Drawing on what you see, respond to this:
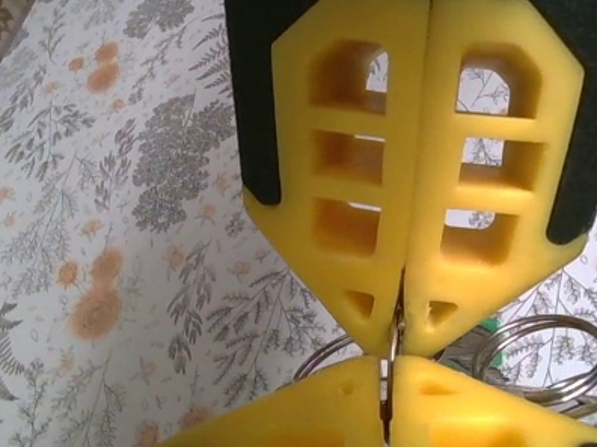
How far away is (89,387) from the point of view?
1.581 ft

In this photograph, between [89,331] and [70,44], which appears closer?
[89,331]

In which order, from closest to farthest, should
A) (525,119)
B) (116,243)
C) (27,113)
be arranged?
(525,119) < (116,243) < (27,113)

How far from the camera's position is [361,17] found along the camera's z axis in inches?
2.78

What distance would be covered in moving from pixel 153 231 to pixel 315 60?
1.559 feet

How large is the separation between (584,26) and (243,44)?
4.3cm

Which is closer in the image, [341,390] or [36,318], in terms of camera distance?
[341,390]

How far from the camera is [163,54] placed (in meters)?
0.65

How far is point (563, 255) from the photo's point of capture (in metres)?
0.08

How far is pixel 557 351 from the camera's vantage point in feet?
1.19

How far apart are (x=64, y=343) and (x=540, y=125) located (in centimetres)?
50.2

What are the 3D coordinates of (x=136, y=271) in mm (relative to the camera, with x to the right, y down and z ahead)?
(-134, 39, 519)

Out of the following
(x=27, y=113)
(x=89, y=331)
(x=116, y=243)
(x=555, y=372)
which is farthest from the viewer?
(x=27, y=113)

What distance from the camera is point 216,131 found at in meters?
0.56

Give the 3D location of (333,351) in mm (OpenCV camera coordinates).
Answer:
(26, 88, 416)

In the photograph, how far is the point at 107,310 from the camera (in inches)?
20.12

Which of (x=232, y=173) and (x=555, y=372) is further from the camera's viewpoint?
(x=232, y=173)

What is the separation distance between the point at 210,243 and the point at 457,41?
1.467ft

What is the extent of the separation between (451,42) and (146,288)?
46.6cm

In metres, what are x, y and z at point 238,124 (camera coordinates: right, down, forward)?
(-0.008, -0.014, 0.084)

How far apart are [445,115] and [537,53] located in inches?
0.55

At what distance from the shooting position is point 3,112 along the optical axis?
0.70m

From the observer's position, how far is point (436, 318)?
0.10 meters
